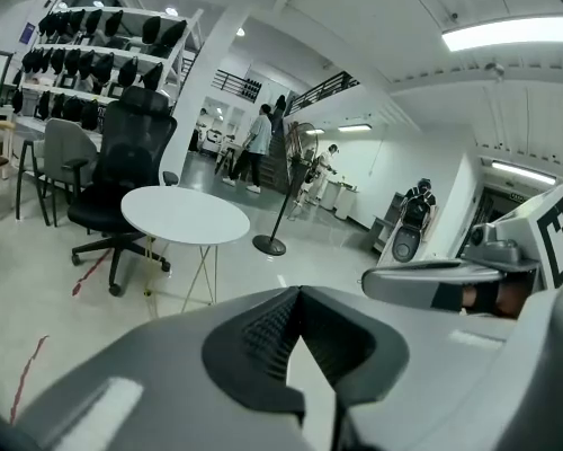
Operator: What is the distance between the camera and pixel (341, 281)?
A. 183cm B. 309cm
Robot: A
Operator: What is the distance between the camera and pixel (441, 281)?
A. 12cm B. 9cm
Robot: B
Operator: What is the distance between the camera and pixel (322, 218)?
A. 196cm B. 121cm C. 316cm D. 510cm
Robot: C
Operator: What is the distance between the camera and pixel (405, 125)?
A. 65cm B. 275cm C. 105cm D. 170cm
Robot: B
